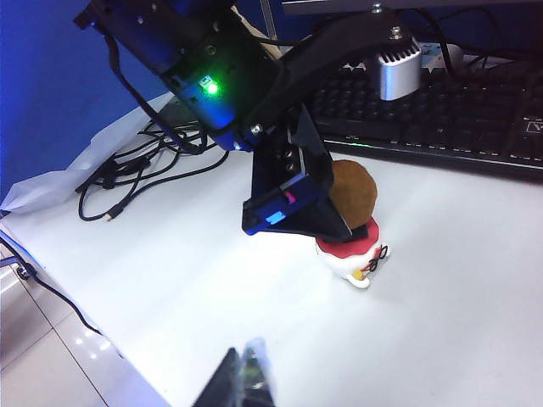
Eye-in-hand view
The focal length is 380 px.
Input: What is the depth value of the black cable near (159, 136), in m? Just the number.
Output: 0.581
